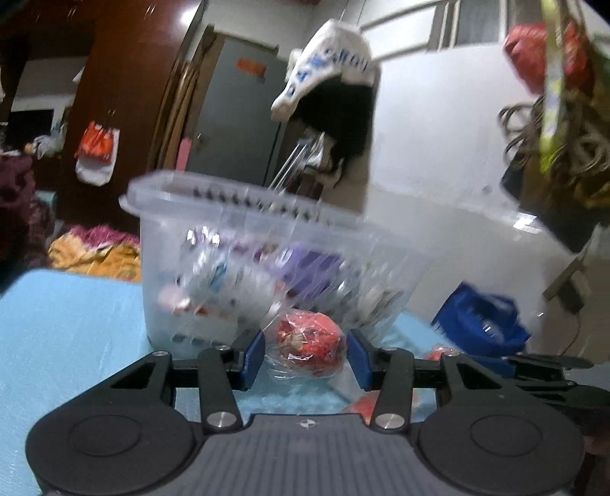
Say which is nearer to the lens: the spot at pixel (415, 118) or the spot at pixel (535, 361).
spot at pixel (535, 361)

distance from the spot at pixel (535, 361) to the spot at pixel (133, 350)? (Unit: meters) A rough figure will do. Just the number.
0.34

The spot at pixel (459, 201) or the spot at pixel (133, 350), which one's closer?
spot at pixel (133, 350)

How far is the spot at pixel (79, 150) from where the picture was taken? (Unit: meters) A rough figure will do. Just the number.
1.47

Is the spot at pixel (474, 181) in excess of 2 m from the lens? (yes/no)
no

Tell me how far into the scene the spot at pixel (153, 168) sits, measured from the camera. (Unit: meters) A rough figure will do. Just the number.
2.00

